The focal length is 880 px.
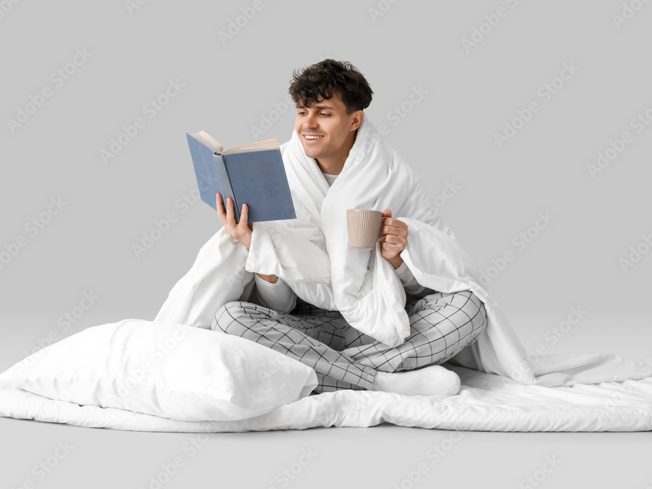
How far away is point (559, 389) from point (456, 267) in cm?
66

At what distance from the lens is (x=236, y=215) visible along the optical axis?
11.7 feet

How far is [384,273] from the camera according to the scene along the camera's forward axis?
367 cm

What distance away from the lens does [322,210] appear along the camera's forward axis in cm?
382

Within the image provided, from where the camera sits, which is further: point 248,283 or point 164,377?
point 248,283

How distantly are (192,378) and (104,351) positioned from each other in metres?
0.42

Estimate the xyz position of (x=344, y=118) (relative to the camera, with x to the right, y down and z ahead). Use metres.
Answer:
(0.08, -0.54, 3.78)

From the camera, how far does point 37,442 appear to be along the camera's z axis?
9.80 ft

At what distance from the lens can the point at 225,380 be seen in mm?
2992

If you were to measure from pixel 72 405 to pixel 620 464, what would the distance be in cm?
193

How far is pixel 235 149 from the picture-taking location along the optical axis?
3328 millimetres

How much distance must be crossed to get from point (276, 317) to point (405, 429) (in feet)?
2.64

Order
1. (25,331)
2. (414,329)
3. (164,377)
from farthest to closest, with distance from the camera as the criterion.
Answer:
(25,331) > (414,329) > (164,377)

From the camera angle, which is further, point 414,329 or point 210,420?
point 414,329

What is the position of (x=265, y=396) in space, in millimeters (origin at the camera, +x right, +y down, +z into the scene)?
(-214, 533, 3086)

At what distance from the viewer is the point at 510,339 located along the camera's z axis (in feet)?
12.4

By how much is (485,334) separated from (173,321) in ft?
4.43

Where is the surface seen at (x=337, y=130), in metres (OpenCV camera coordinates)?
(0.05, -0.49, 3.77)

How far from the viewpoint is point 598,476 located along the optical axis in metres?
2.66

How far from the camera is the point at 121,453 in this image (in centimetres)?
287

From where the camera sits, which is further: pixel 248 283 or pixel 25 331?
pixel 25 331

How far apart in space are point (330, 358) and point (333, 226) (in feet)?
1.88

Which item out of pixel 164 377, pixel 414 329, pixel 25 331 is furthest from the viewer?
pixel 25 331
